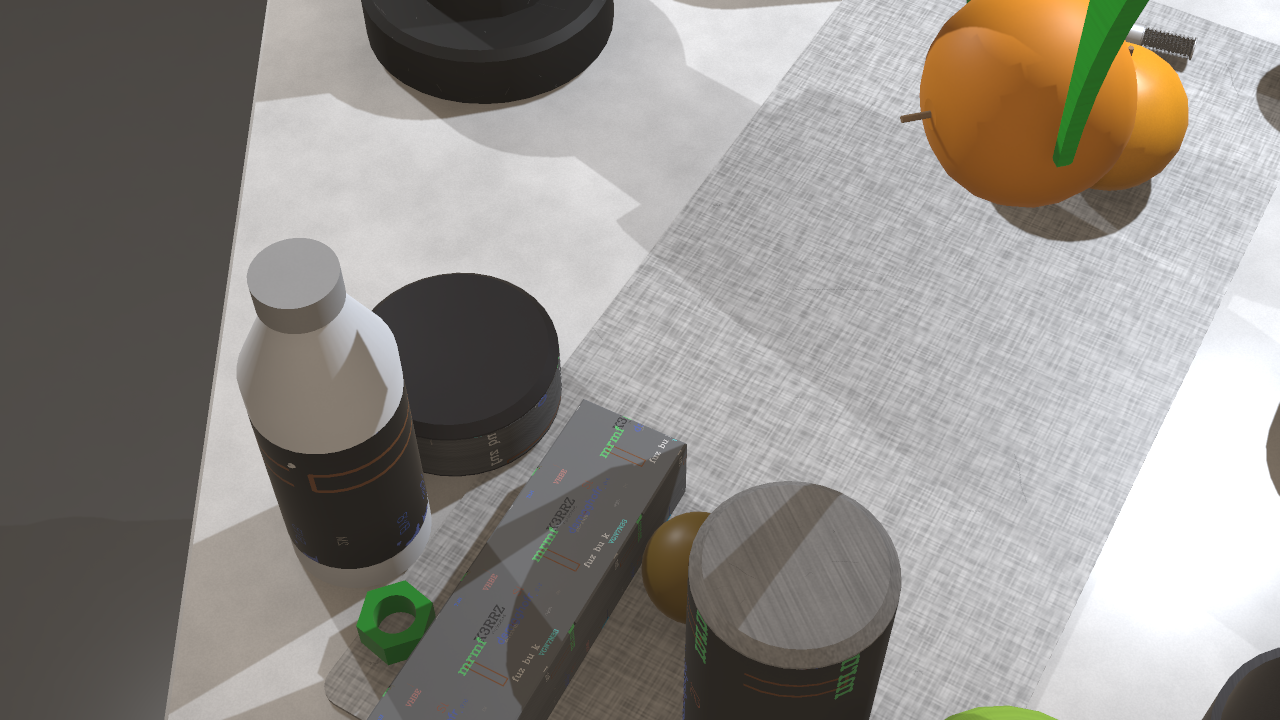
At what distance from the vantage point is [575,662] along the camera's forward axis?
613 millimetres

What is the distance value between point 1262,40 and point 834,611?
1.564 feet

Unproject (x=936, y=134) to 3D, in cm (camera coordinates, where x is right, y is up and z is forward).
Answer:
(9.9, 7.6, 55.3)

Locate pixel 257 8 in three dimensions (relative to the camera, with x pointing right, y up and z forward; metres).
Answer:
(-0.500, 0.459, 2.153)

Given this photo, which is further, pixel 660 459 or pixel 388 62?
pixel 388 62

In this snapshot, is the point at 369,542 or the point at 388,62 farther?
the point at 388,62

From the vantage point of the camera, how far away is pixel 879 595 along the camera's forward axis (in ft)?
1.64

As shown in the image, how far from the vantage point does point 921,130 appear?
0.79m

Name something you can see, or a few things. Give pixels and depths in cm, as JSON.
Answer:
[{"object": "can", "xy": [474, 369], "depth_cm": 66.1}]

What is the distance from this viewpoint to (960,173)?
21.72 inches

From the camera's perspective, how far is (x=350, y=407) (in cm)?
55.4

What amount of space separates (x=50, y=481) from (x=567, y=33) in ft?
3.71

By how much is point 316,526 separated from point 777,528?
18.6 cm

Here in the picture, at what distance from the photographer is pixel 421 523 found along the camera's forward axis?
63.9cm

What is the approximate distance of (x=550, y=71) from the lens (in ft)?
2.60

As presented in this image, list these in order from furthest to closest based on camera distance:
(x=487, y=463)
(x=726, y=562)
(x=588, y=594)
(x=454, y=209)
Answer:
(x=454, y=209) > (x=487, y=463) > (x=588, y=594) > (x=726, y=562)

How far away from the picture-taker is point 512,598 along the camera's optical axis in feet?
1.96

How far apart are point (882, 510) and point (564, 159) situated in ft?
0.78
